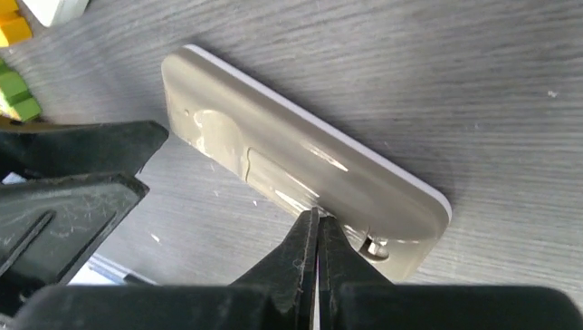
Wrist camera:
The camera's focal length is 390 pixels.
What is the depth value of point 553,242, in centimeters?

That's 12.0 centimeters.

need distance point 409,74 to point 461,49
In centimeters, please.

~1.8 centimeters

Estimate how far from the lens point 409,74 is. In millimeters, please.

Its depth is about 119 millimeters.

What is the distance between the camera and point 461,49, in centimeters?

Close to 10.5 centimeters.

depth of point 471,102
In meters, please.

Maybe 0.112 meters.

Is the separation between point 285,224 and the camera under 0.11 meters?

No

